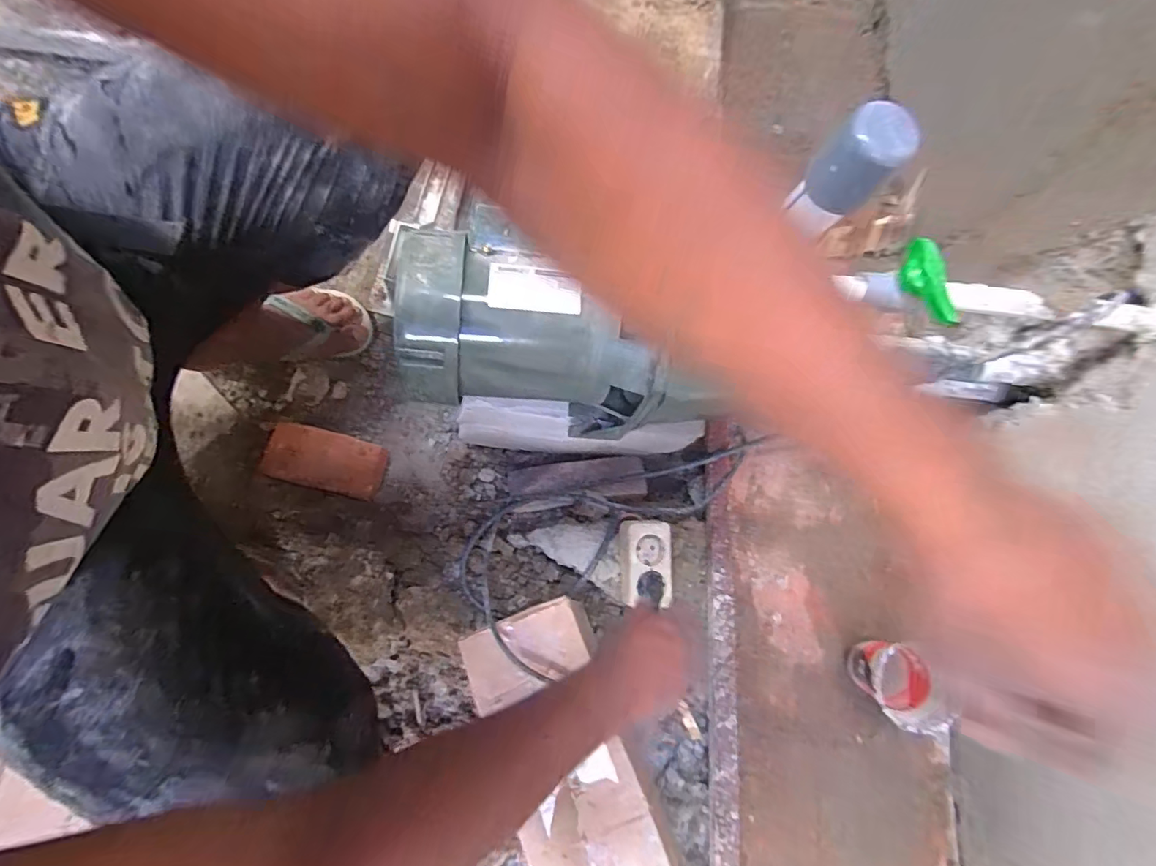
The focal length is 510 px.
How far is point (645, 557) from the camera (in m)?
0.61
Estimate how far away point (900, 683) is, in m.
0.56
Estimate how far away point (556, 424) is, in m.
0.65
